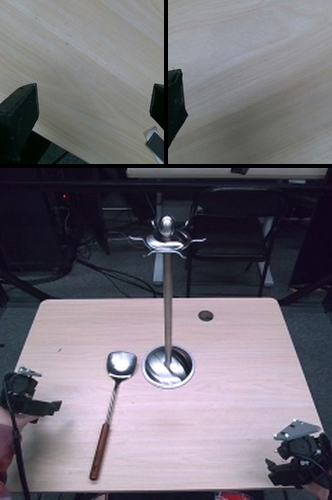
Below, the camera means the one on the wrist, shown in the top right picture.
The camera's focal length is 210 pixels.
the point at (249, 114) observed depth: 14.5 centimeters
Distance (the point at (231, 42), the point at (212, 15)): 2.6 centimeters
Euclidean the point at (268, 99)–the point at (208, 104): 4.2 centimeters
depth of the point at (300, 86): 14.8 centimeters
